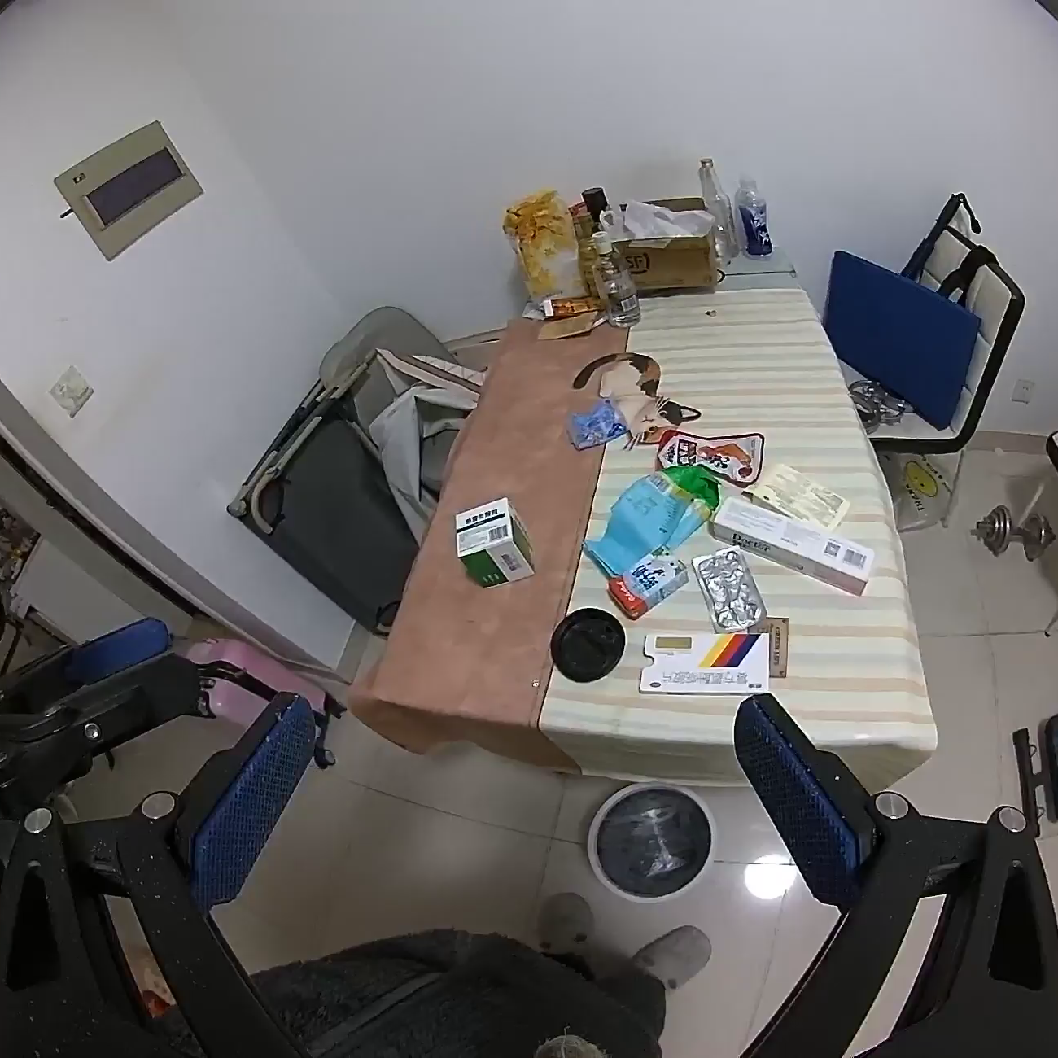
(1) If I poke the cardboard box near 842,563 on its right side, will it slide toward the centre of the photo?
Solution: Yes.
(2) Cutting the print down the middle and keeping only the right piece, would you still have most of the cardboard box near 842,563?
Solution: Yes.
